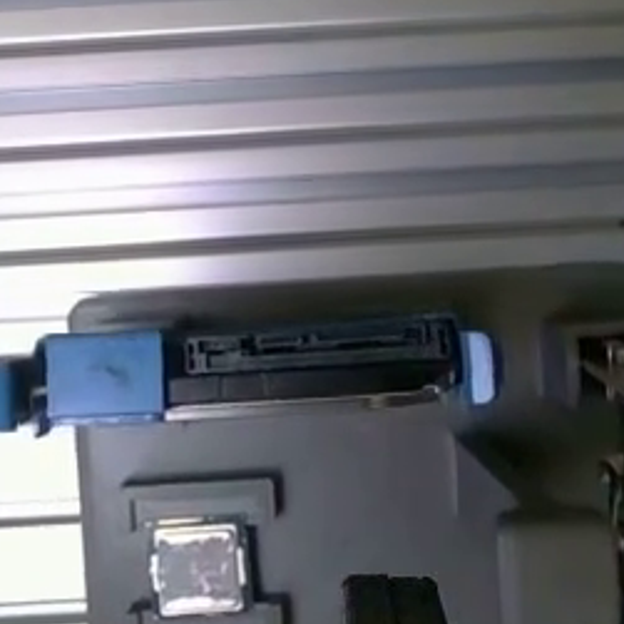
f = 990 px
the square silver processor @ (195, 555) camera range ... 36 cm
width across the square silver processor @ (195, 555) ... 4 cm
